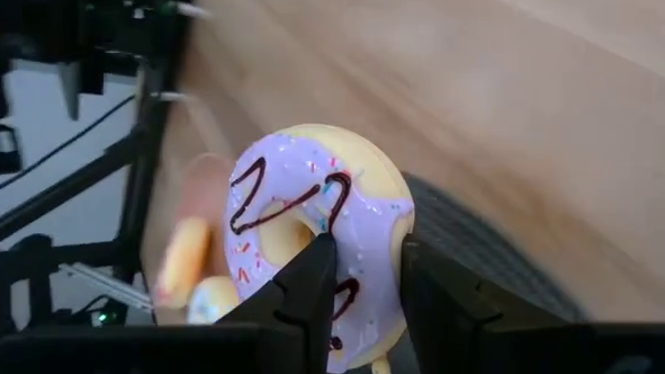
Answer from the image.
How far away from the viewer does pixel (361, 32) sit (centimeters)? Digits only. 20.6
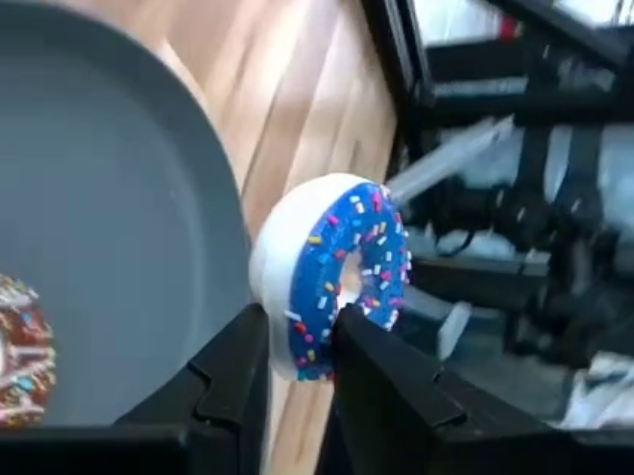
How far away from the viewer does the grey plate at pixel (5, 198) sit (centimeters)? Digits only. 13.6
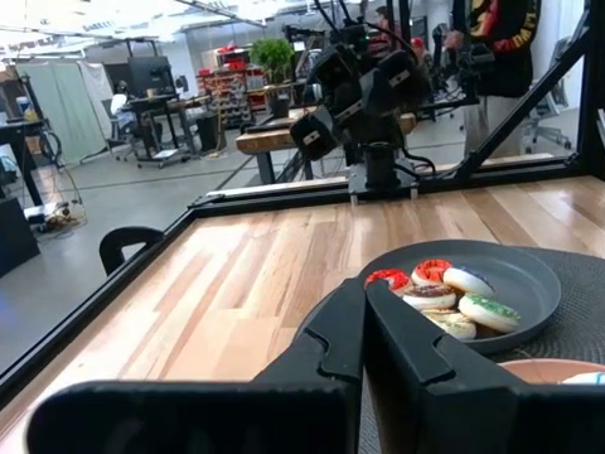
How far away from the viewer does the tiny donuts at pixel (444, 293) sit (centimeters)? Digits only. 36.9
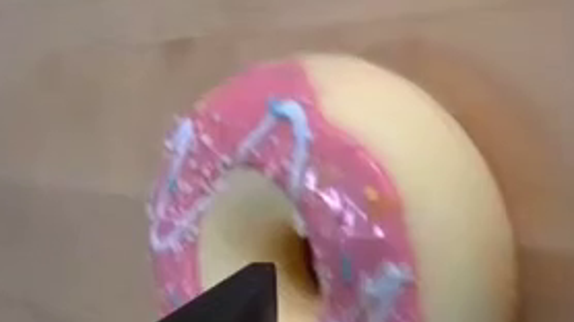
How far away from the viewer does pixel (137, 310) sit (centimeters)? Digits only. 21.3
